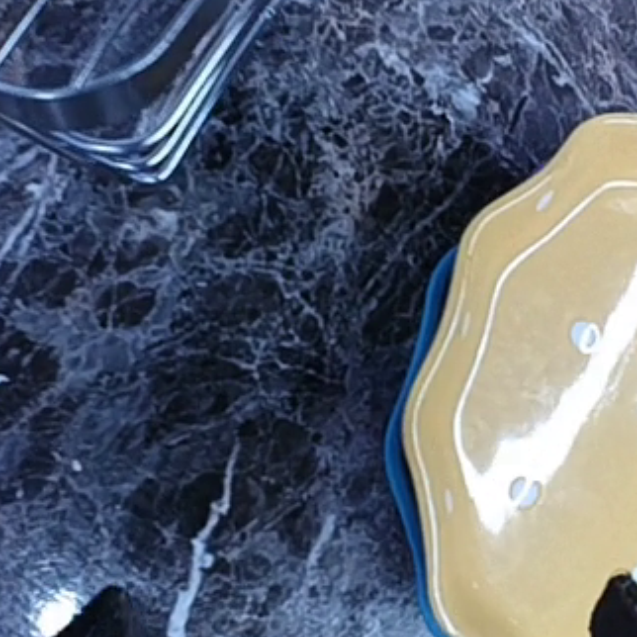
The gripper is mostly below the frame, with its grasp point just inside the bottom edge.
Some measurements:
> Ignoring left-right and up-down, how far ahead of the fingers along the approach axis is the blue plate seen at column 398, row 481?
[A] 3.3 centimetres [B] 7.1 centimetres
B
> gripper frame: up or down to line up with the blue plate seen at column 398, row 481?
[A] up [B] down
B
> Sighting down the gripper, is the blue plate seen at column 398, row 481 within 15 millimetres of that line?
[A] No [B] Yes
A
